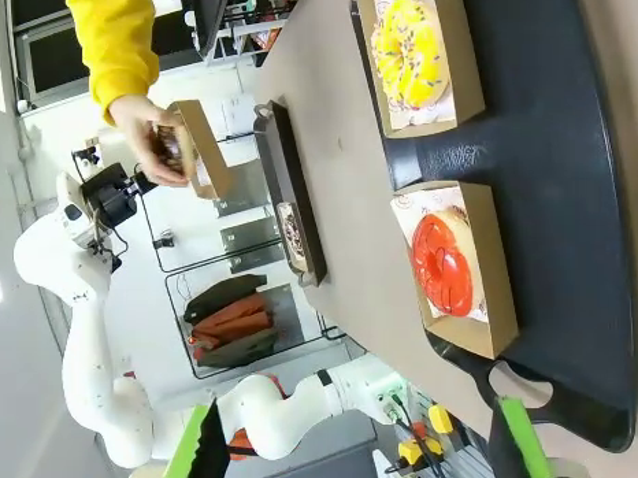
distance from the surface at 91,440 to the surface at 8,173?
Answer:
Roughly 7.8 ft.
How much distance separates the camera from the surface at 91,440?
Answer:
Roughly 12.3 ft.
How far away from the viewer does the surface at 15,182 sit?
Answer:
Roughly 12.1 ft.
Please estimate how far the surface at 594,137 lies from the surface at 249,369.
Answer:
Roughly 14.9 ft.
From the camera's point of view, is the surface at 594,137 or the surface at 8,173 farther away?
Answer:
The surface at 8,173.
